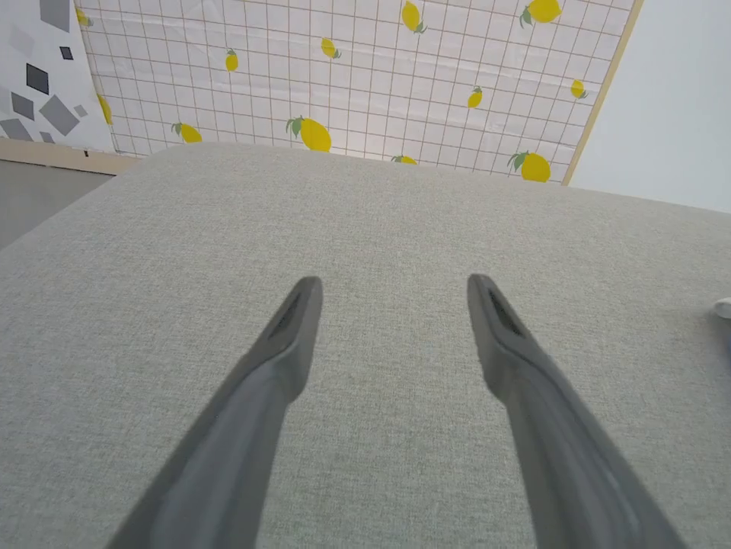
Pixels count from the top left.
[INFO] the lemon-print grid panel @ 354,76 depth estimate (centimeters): 88.8
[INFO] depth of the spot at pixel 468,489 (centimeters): 18.6
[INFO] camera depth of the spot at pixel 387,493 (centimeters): 18.2
